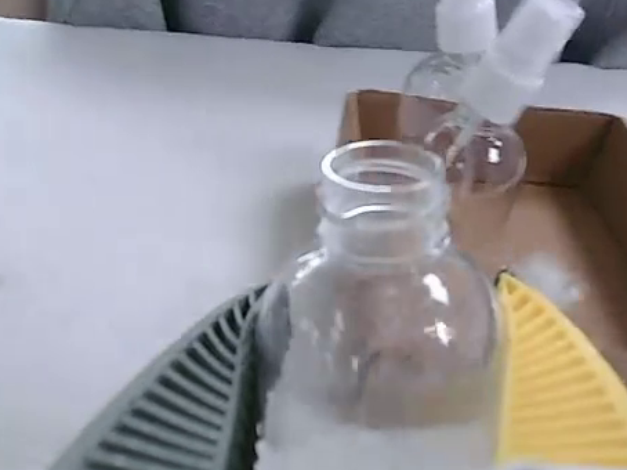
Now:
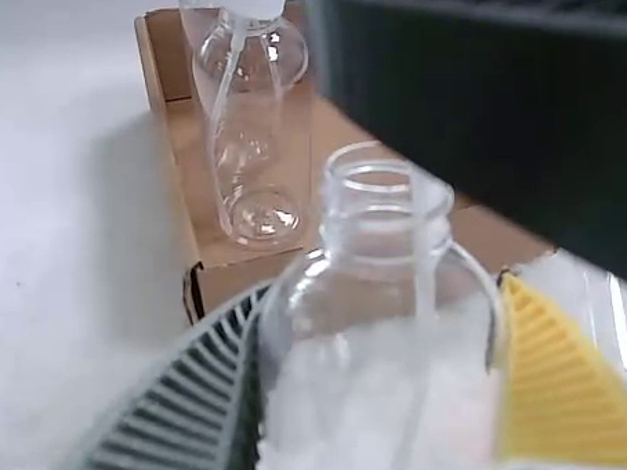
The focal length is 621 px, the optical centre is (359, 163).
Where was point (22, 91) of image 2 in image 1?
[225, 135]
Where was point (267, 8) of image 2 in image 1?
[503, 114]
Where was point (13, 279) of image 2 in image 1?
[191, 305]
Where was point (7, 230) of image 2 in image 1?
[194, 257]
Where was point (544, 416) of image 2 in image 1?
moved
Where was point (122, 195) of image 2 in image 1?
[297, 250]
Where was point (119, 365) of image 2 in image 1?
hidden
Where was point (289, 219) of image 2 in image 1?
hidden
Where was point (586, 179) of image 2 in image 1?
on the gripper
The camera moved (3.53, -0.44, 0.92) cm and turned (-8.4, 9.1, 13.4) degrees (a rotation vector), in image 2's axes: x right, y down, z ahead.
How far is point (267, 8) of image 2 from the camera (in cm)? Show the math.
Match in image 1: (503, 114)
Lens distortion: small
Without the rotation = (503, 114) rotated by (8.4, -9.1, -13.4) degrees = (379, 2)
Shift in x = 379 - 267 = 112 px
Pixels from centre = 379 - 359 = 20 px
Depth = (focal length * move right - pixels from centre * move ahead) / shift = (621 * 3.53 - 20 * 0.92) / 112 = (2192.13 - 18.4) / 112 = 2173.73 / 112 = 19.4 cm
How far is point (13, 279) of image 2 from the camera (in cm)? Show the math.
Match in image 1: (191, 305)
Lens distortion: small
Without the rotation = (191, 305) rotated by (8.4, -9.1, -13.4) degrees = (115, 265)
Shift in x = 115 - 13 = 102 px
Pixels from centre = 115 - 359 = -244 px
Depth = (focal length * move right - pixels from centre * move ahead) / shift = (621 * 3.53 - (-244) * 0.92) / 102 = (2192.13 - (-224.48)) / 102 = 2416.61 / 102 = 23.7 cm
